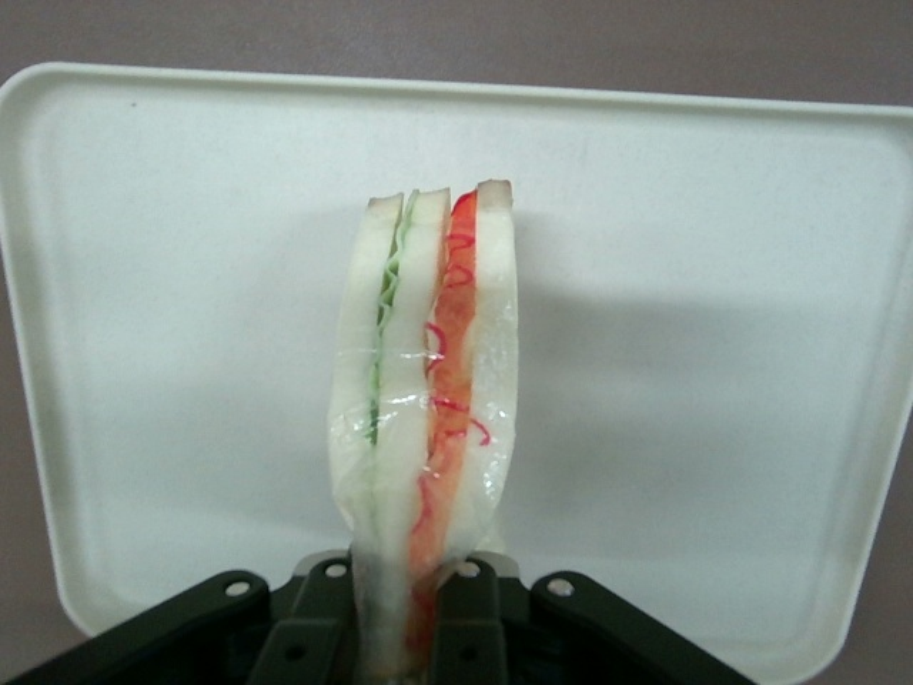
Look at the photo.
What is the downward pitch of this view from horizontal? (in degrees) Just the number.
76
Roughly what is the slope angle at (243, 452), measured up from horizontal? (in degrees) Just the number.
1
